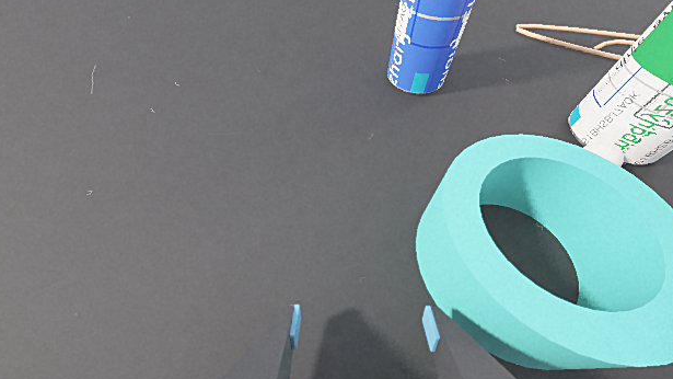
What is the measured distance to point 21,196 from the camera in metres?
0.18

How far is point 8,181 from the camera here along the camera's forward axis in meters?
0.19

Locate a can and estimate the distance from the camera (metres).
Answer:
(427,37), 0.204 metres

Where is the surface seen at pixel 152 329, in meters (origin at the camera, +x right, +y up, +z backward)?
(-0.092, -0.070, -0.139)

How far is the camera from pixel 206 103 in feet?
0.78

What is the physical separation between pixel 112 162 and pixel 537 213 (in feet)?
0.96

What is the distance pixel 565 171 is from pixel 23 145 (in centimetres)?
36.2

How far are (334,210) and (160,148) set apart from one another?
141mm

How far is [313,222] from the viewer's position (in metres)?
0.17

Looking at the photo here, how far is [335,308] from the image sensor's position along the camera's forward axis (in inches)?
5.74

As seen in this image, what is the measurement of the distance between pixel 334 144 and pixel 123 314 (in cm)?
16.3

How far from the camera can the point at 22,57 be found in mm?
271

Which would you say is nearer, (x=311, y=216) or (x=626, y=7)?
(x=311, y=216)

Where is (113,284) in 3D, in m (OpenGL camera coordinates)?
(-0.121, -0.051, -0.151)

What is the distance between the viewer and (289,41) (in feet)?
0.97

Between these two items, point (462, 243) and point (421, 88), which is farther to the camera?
point (421, 88)

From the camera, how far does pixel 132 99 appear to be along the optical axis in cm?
23.8
